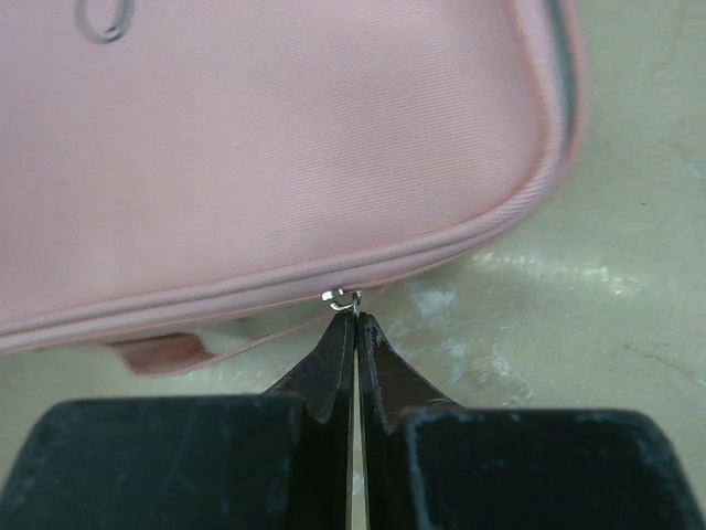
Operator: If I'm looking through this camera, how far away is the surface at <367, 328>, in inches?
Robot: 4.9
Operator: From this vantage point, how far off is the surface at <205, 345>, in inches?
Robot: 9.1
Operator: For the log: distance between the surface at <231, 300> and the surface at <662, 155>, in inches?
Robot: 8.1
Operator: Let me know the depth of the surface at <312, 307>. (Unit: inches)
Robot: 8.8
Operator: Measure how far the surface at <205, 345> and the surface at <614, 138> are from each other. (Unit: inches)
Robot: 9.1
